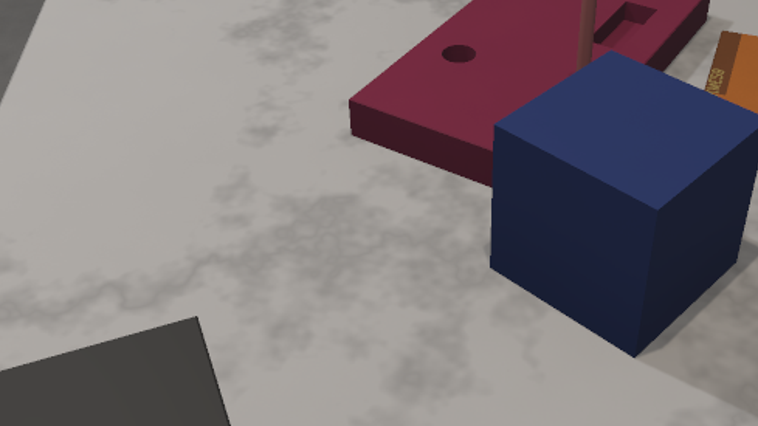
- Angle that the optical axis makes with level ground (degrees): 40°
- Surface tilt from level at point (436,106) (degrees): 0°
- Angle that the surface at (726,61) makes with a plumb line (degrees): 90°
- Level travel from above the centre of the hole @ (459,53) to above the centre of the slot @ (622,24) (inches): 3 inches
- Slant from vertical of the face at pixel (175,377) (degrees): 90°
